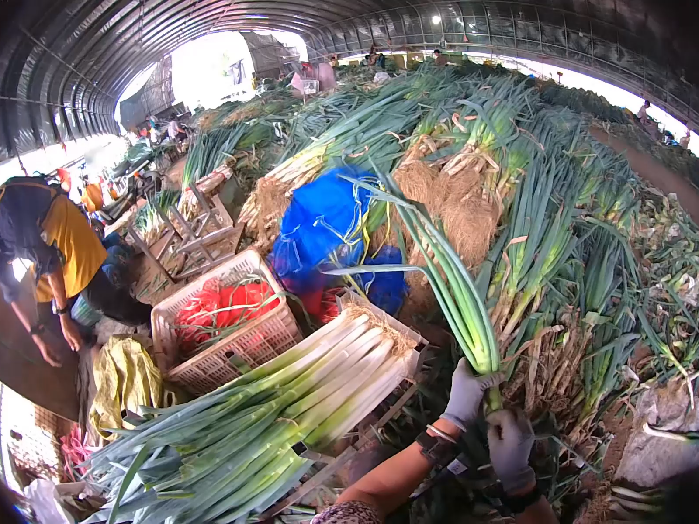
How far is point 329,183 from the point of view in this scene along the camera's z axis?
3.727 ft

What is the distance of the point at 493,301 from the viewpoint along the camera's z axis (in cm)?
87.8

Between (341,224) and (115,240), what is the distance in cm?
213.4

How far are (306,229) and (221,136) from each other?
1.77 m

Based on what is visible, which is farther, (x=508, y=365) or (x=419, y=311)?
(x=419, y=311)

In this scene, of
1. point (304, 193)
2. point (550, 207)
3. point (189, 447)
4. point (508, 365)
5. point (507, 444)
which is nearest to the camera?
point (507, 444)

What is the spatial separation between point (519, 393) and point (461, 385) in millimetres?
486

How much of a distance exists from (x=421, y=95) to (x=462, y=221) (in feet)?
4.45

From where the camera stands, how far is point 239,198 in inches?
54.54

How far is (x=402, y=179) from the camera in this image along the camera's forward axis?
101.9 centimetres

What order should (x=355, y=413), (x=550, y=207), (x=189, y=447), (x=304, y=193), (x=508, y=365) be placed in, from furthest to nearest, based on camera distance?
(x=304, y=193) > (x=550, y=207) > (x=508, y=365) > (x=355, y=413) > (x=189, y=447)

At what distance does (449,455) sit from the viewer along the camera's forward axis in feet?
1.01

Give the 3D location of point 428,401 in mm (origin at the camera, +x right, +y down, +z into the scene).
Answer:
(233, 412, 693)

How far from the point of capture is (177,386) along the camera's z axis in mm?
712

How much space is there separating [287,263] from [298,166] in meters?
0.51

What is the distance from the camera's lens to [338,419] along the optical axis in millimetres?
523

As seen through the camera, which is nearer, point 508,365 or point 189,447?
point 189,447

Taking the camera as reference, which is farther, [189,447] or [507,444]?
[189,447]

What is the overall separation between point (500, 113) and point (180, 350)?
5.860 feet

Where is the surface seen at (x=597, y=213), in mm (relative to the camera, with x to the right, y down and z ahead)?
(1363, -272, 981)

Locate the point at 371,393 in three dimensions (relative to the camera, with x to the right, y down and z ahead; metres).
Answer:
(0.053, 0.313, 0.586)

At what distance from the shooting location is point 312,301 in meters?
1.11

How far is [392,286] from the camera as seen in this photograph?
44.70 inches
